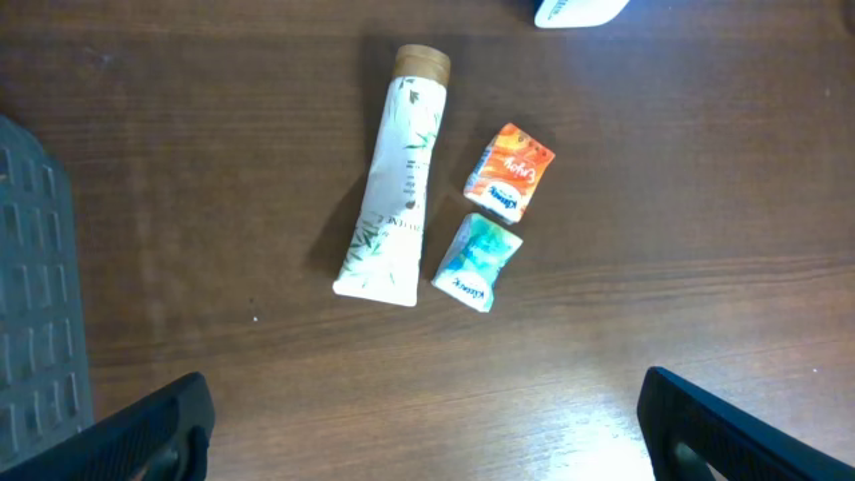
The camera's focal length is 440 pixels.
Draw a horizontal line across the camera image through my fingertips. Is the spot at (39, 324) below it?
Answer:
no
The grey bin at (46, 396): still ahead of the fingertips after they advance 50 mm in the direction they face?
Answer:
yes
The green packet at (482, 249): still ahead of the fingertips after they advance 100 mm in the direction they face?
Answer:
yes
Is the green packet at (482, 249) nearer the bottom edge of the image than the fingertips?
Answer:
no
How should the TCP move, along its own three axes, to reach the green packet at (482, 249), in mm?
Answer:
right 46; down 94; forward 254
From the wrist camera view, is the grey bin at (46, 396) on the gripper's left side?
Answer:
yes
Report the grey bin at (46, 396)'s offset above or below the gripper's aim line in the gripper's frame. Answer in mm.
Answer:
down 128
